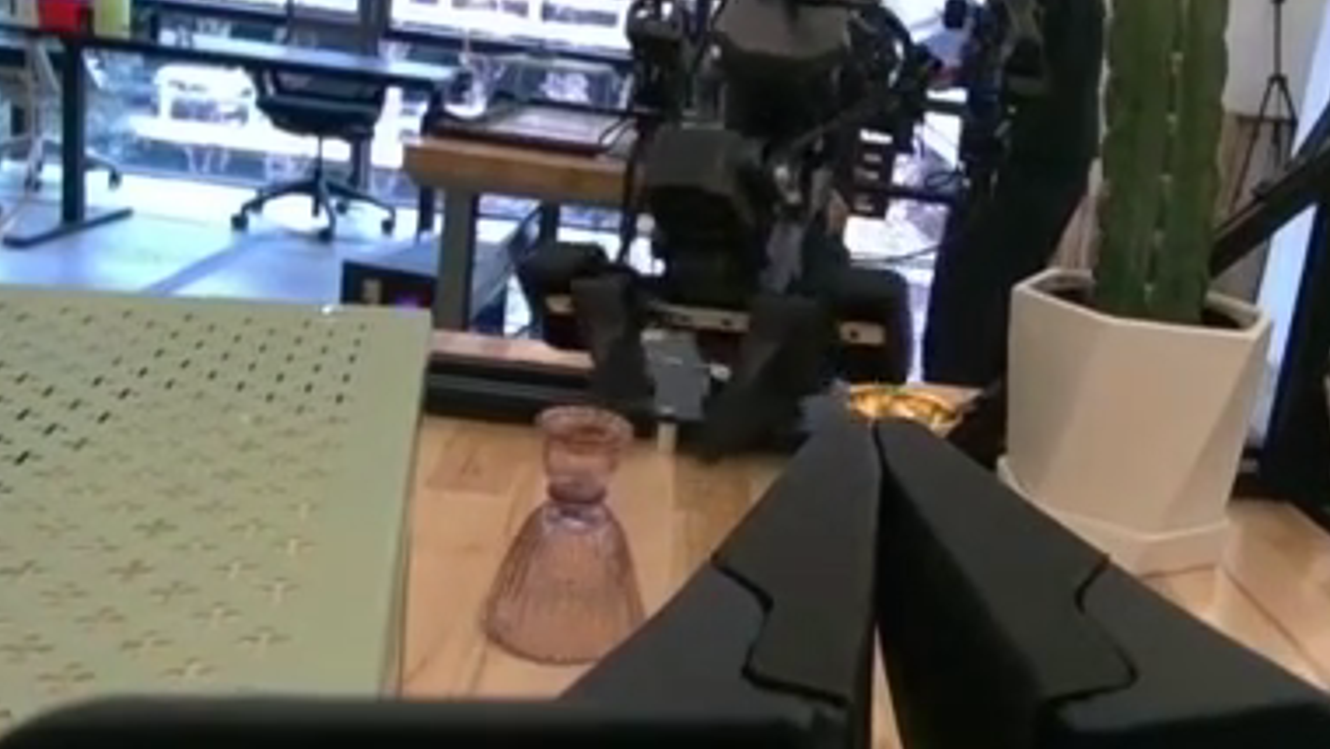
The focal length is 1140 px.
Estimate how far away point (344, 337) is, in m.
0.355
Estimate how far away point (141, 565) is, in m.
0.213
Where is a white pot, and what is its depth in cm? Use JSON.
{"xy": [1128, 390], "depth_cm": 60.7}
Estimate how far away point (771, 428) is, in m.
0.738
